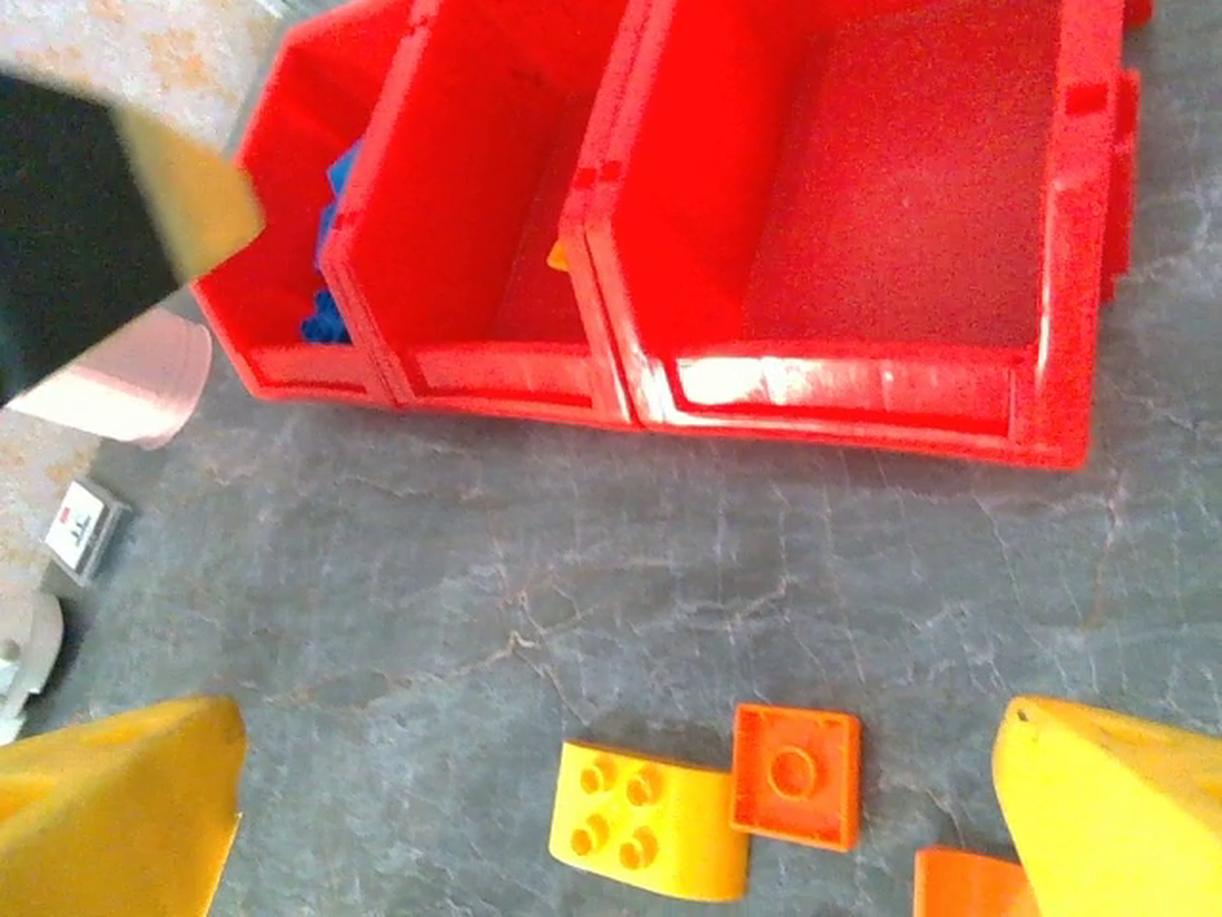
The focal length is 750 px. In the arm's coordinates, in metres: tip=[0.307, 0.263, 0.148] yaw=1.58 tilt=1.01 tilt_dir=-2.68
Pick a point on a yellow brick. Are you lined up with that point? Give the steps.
Yellow brick: pixel (642, 822)
Where the gripper would land if it went straight down: (905, 755)
Error right in the picture ≈ -0.068 m
Error up in the picture ≈ -0.016 m
Picture right, in the arm's axes = (cos(yaw), sin(yaw)) = (cos(1.58), sin(1.58)) = (-0.009, 1.000)
Picture up, in the arm's axes = (-sin(yaw), cos(yaw)) = (-1.000, -0.009)
Move = error right × picture right + error up × picture up = -0.068 × (-0.009, 1.000) + (-0.016) × (-1.000, -0.009) = (0.017, -0.068) m
Target = tip + move = (0.307, 0.263) + (0.017, -0.068) = (0.324, 0.195) m
Distance to move = √(0.017² + (-0.068)²) = 0.070 m
Lined up (within 0.02 m)? 0.070 ≥ 0.02, so no
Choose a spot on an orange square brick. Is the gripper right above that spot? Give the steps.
Orange square brick: pixel (795, 755)
Where the gripper would land if it went straight down: (905, 755)
Error right in the picture ≈ -0.026 m
Error up in the picture ≈ 0.000 m
Picture right, in the arm's axes = (cos(yaw), sin(yaw)) = (cos(1.58), sin(1.58)) = (-0.009, 1.000)
Picture up, in the arm's axes = (-sin(yaw), cos(yaw)) = (-1.000, -0.009)
Move = error right × picture right + error up × picture up = -0.026 × (-0.009, 1.000) + 0.000 × (-1.000, -0.009) = (0.000, -0.026) m
Target = tip + move = (0.307, 0.263) + (0.000, -0.026) = (0.307, 0.237) m
Distance to move = √(0.000² + (-0.026)²) = 0.026 m
Lined up (within 0.02 m)? 0.026 ≥ 0.02, so no
